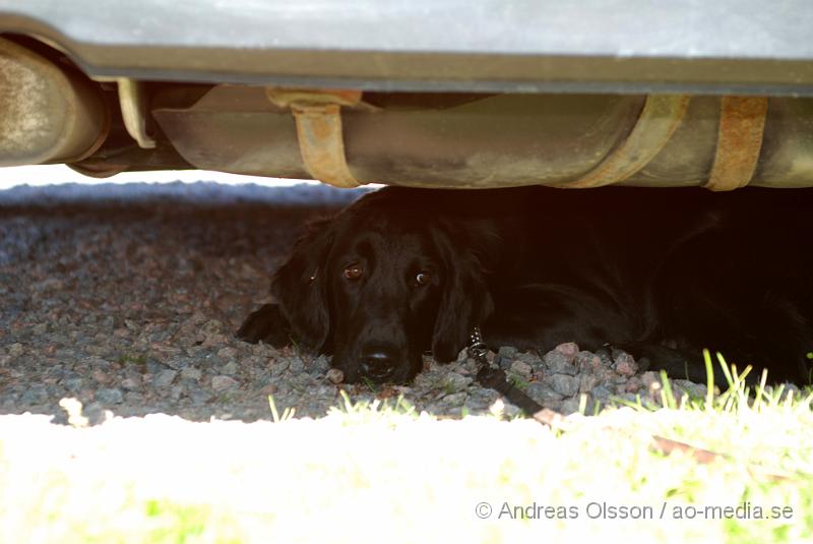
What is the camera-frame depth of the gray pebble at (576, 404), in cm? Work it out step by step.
Opposite edges: (559, 406), (588, 404)
Physical size across the view ≈ 7.6 cm
Apparent size = √((588 - 559)² + (406 - 404)²) = 29 px
Focal length ≈ 970 px
Depth = focal length · physical size / apparent size = 970 · 7.6 / 29 = 254.2 cm
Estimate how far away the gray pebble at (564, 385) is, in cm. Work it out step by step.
Opposite edges: (550, 385), (579, 385)
Physical size across the view ≈ 8.3 cm
Apparent size = 579 - 550 = 29 px
Depth = focal length · physical size / apparent size = 970 · 8.3 / 29 = 277.6 cm
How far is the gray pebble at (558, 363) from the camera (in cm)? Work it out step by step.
Opposite edges: (543, 358), (576, 358)
Physical size across the view ≈ 10.4 cm
Apparent size = 576 - 543 = 33 px
Depth = focal length · physical size / apparent size = 970 · 10.4 / 33 = 305.7 cm
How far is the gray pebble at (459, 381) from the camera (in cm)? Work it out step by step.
Opposite edges: (443, 381), (472, 381)
Physical size across the view ≈ 8.4 cm
Apparent size = 472 - 443 = 29 px
Depth = focal length · physical size / apparent size = 970 · 8.4 / 29 = 281.0 cm
